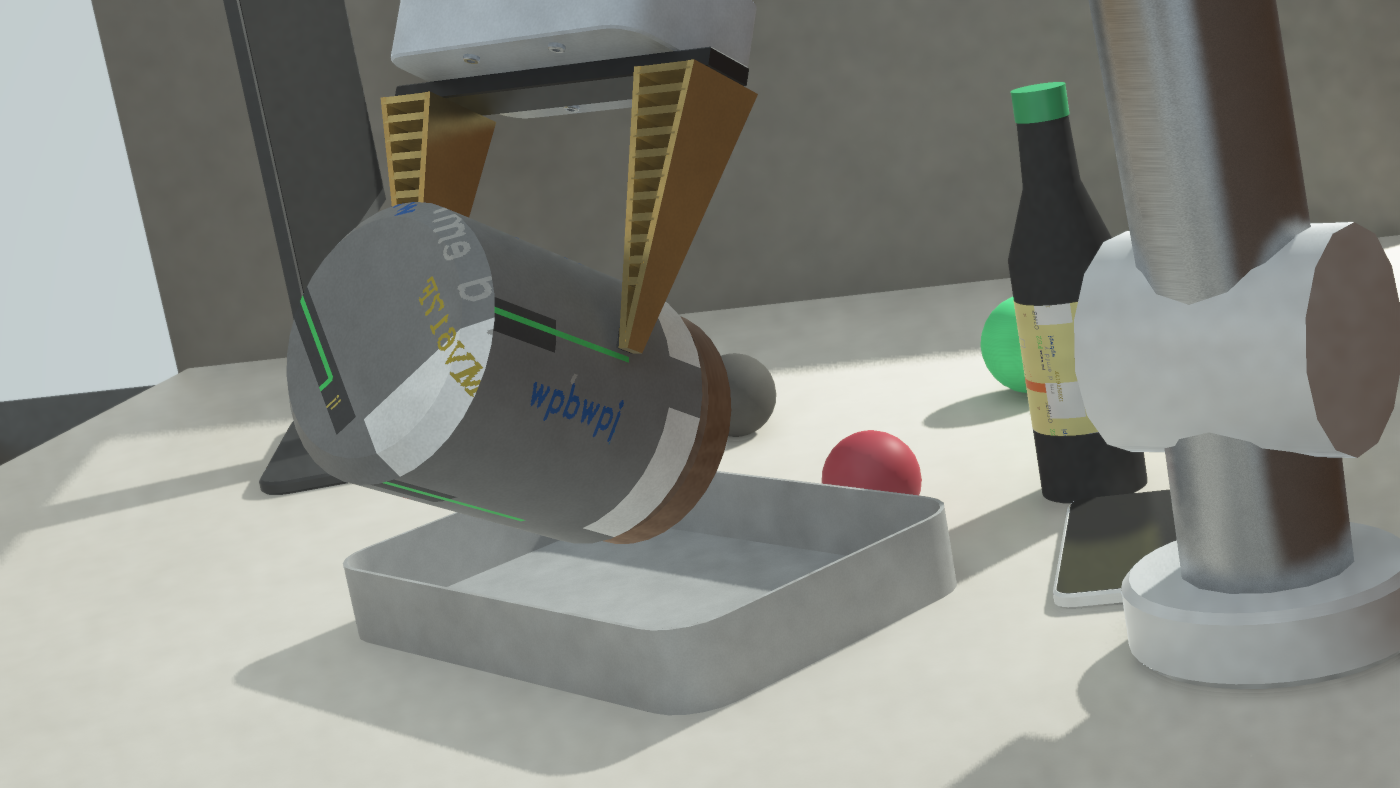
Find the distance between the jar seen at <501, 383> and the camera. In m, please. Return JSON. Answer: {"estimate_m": 0.61}
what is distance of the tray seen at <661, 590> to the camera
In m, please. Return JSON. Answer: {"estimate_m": 1.27}
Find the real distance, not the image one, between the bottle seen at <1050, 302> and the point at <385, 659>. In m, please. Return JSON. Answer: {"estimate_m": 0.41}
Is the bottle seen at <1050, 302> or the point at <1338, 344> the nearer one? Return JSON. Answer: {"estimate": "point at <1338, 344>"}
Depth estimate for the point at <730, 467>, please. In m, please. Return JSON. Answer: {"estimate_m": 1.51}
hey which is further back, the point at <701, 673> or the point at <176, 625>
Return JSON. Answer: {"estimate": "point at <176, 625>"}
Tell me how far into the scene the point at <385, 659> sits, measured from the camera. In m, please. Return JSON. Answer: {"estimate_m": 1.25}
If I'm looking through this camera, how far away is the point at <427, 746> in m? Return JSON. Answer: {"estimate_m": 1.11}
